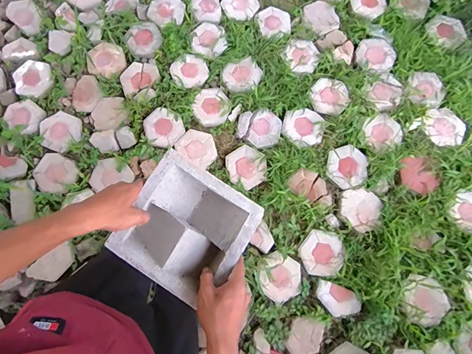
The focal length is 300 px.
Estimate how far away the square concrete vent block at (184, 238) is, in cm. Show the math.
Edges: (221, 180), (153, 281)
Actual span: about 21.4 cm
Span in pixels = sqrt((221 - 153)^2 + (281 - 180)^2) = 122 px
Distance = focal length * actual span / span in pixels = 300 * 21.4 / 122 = 52.6 cm
